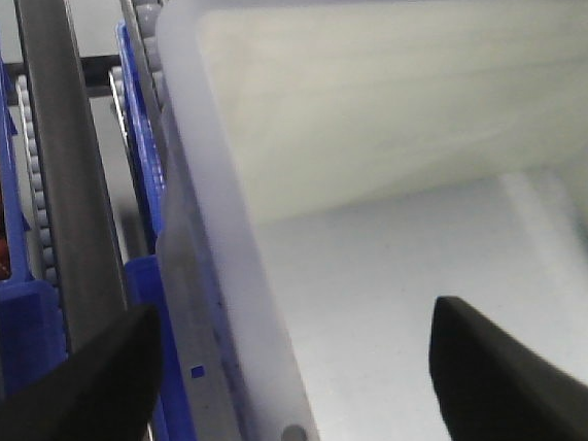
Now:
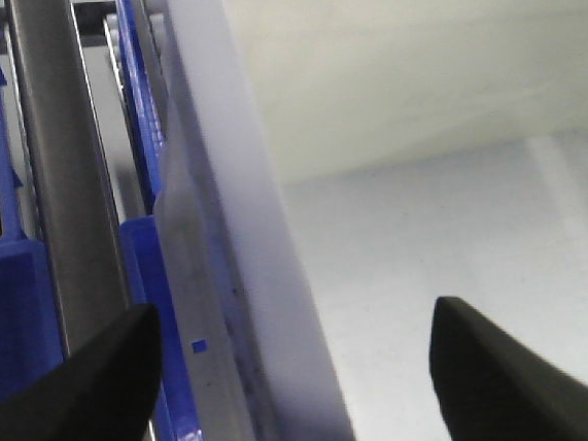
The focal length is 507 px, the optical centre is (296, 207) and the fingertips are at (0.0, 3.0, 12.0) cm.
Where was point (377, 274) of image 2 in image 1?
[362, 303]
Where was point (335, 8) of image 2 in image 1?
[304, 72]
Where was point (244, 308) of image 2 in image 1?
[227, 318]
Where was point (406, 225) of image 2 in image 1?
[387, 256]
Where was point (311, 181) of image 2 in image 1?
[295, 219]
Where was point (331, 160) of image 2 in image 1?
[311, 199]
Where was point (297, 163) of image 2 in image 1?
[280, 202]
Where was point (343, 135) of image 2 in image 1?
[321, 177]
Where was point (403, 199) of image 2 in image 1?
[383, 233]
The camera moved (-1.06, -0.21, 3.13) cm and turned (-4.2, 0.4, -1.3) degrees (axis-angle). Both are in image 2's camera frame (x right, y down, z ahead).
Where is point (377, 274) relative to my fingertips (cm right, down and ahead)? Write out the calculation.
Match in image 1: (362, 303)
Lens distortion: small
With the camera's turn undone = (362, 303) rotated by (4.2, -0.4, 1.3) degrees = (356, 266)
Parallax in x = 356 - 377 = -21 px
Pixels from centre = 356 - 296 = 60 px
Depth = (focal length * move right - pixels from centre * move ahead) / parallax = (507 * (-1.06) - 60 * 3.13) / (-21) = (-537.42 - 187.8) / (-21) = -725.22 / (-21) = 34.5 cm
Right of the camera = (x - centre x) * depth / focal length = (377 - 296) * 34.5 / 507 = 5.5 cm
Down from the camera = (y - centre y) * depth / focal length = (274 - 207) * 34.5 / 507 = 4.6 cm
From the fingertips = (right, down, depth) - fingertips = (5.5, 4.6, 34.5) - (0.0, 3.0, 12.0) = (5.5, 1.6, 22.5) cm
Would the fingertips close on that exact spot? no
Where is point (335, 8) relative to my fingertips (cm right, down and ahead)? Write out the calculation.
Match in image 1: (304, 72)
Lens distortion: small
With the camera's turn undone = (304, 72) rotated by (4.2, -0.4, 1.3) degrees = (304, 32)
Parallax in x = 304 - 335 = -31 px
Pixels from centre = 304 - 296 = 8 px
Depth = (focal length * move right - pixels from centre * move ahead) / parallax = (507 * (-1.06) - 8 * 3.13) / (-31) = (-537.42 - 25.04) / (-31) = -562.46 / (-31) = 18.1 cm
Right of the camera = (x - centre x) * depth / focal length = (335 - 296) * 18.1 / 507 = 1.4 cm
Down from the camera = (y - centre y) * depth / focal length = (8 - 207) * 18.1 / 507 = -7.1 cm
From the fingertips = (right, down, depth) - fingertips = (1.4, -7.1, 18.1) - (0.0, 3.0, 12.0) = (1.4, -10.1, 6.1) cm
Would the fingertips close on that exact spot? no
